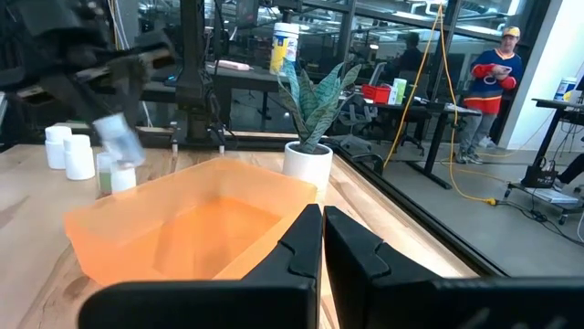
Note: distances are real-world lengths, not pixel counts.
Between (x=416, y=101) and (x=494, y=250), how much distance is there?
58.24 inches

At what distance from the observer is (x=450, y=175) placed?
3.368 metres

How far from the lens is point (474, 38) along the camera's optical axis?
3.774 m

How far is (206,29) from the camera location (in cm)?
62.8

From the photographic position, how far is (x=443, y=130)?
309.5cm

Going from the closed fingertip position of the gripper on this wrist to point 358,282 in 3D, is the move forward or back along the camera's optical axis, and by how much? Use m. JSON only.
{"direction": "back", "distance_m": 0.045}

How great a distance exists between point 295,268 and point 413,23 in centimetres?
409.7

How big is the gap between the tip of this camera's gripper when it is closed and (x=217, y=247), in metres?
0.299

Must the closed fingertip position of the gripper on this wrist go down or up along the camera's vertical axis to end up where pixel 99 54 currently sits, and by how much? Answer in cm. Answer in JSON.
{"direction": "up", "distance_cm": 13.9}

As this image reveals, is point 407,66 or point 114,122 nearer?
point 114,122

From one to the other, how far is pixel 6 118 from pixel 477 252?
34.87 inches

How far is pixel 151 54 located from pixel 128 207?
18.7 cm

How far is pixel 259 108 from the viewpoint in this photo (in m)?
3.705

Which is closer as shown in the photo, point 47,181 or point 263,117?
point 47,181

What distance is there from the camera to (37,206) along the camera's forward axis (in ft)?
1.363

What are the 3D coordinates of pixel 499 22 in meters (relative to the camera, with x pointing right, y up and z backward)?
(2.675, 1.884, -3.871)

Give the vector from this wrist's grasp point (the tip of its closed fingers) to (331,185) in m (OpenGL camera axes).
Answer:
(0.060, -0.023, -0.503)

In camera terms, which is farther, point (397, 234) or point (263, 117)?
point (263, 117)

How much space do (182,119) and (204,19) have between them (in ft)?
0.766

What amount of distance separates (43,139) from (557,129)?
3978mm

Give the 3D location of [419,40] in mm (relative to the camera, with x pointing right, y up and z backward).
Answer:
(1483, 1510, -3578)

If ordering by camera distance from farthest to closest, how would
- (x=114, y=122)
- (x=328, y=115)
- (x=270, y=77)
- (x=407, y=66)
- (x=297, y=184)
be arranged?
(x=407, y=66)
(x=270, y=77)
(x=328, y=115)
(x=297, y=184)
(x=114, y=122)

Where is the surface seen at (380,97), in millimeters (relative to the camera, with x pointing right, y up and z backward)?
(761, 614, -2691)

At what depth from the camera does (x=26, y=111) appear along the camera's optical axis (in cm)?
60.9

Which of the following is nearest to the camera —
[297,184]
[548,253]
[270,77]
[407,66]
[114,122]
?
[114,122]

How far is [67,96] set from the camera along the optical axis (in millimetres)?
311

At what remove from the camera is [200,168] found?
45.2 cm
